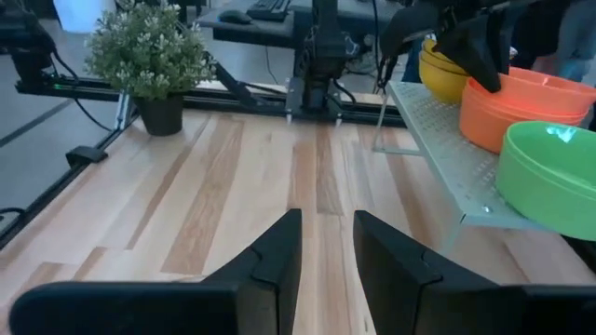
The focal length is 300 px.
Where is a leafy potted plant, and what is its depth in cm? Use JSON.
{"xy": [150, 59], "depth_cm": 44.8}
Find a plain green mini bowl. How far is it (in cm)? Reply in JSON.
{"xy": [538, 185], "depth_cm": 24.1}
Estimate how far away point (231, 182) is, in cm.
47.2
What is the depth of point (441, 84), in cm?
42.5
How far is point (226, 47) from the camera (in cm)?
112.1
